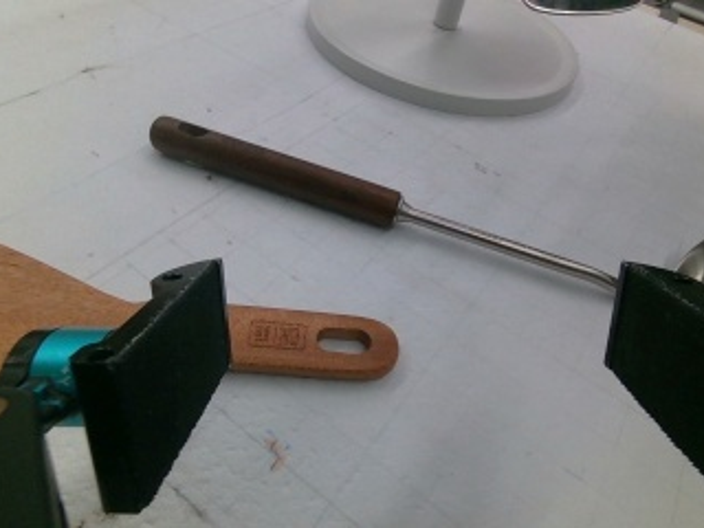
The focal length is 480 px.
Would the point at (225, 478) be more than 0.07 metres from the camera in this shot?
Yes.
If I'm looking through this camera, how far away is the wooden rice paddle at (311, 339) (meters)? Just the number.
0.174
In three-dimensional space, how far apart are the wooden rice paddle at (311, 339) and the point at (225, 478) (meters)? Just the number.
0.052
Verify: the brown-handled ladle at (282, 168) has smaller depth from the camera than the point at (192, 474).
No.
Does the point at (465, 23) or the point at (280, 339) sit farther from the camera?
point at (465, 23)
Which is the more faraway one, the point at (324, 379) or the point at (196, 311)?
point at (324, 379)
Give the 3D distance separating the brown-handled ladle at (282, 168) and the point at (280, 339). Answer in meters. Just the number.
0.089
